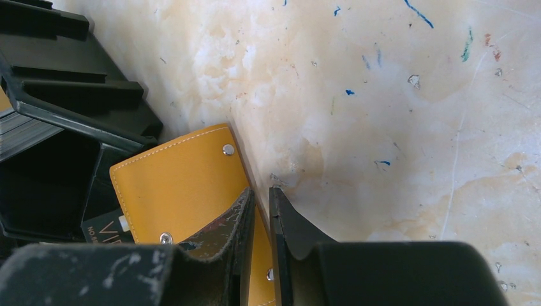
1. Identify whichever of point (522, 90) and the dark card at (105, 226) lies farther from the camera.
the dark card at (105, 226)
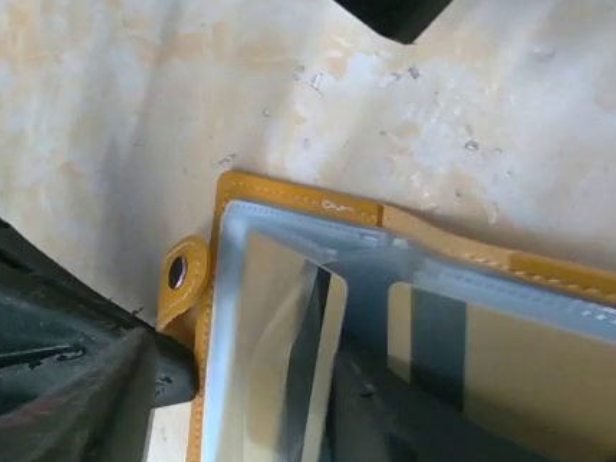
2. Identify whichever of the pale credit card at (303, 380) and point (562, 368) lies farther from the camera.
the pale credit card at (303, 380)
